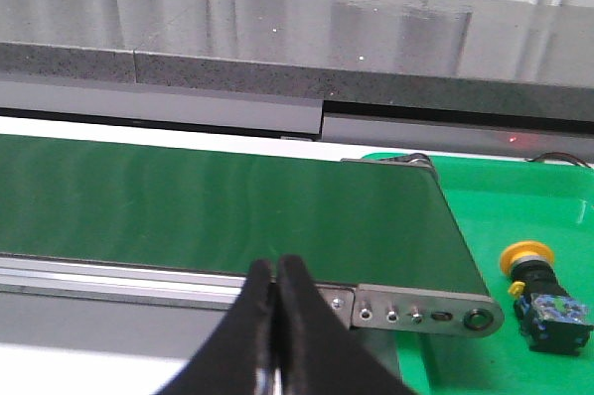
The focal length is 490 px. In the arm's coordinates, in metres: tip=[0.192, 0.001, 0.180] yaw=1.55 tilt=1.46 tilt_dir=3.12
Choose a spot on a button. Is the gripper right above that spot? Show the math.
Button: pixel (545, 296)
Going straight down, the gripper lands: below the picture
Gap right in the picture ≈ 0.179 m
Gap up in the picture ≈ 0.166 m
Picture right, in the arm's axes = (cos(yaw), sin(yaw)) = (cos(1.55), sin(1.55)) = (0.021, 1.000)
Picture up, in the arm's axes = (-sin(yaw), cos(yaw)) = (-1.000, 0.021)
Move = gap right × picture right + gap up × picture up = 0.179 × (0.021, 1.000) + 0.166 × (-1.000, 0.021) = (-0.162, 0.182) m
New position = tip + move = (0.192, 0.001) + (-0.162, 0.182) = (0.030, 0.183) m
Length of the move = √((-0.162)² + 0.182²) = 0.244 m
Lined up (within 0.02 m)? 0.244 ≥ 0.02, so no
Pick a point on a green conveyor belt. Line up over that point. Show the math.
Green conveyor belt: pixel (206, 203)
Going straight down, the gripper lands: below the picture
Gap right in the picture ≈ -0.049 m
Gap up in the picture ≈ 0.197 m
Picture right, in the arm's axes = (cos(yaw), sin(yaw)) = (cos(1.55), sin(1.55)) = (0.021, 1.000)
Picture up, in the arm's axes = (-sin(yaw), cos(yaw)) = (-1.000, 0.021)
Move = gap right × picture right + gap up × picture up = -0.049 × (0.021, 1.000) + 0.197 × (-1.000, 0.021) = (-0.198, -0.045) m
New position = tip + move = (0.192, 0.001) + (-0.198, -0.045) = (-0.006, -0.044) m
Length of the move = √((-0.198)² + (-0.045)²) = 0.203 m
Already lined up (within 0.02 m)? 0.203 ≥ 0.02, so no
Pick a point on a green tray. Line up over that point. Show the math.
Green tray: pixel (515, 193)
Going straight down, the gripper lands: below the picture
Gap right in the picture ≈ 0.240 m
Gap up in the picture ≈ 0.343 m
Picture right, in the arm's axes = (cos(yaw), sin(yaw)) = (cos(1.55), sin(1.55)) = (0.021, 1.000)
Picture up, in the arm's axes = (-sin(yaw), cos(yaw)) = (-1.000, 0.021)
Move = gap right × picture right + gap up × picture up = 0.240 × (0.021, 1.000) + 0.343 × (-1.000, 0.021) = (-0.338, 0.247) m
New position = tip + move = (0.192, 0.001) + (-0.338, 0.247) = (-0.146, 0.248) m
Length of the move = √((-0.338)² + 0.247²) = 0.419 m
Already lined up (within 0.02 m)? 0.419 ≥ 0.02, so no
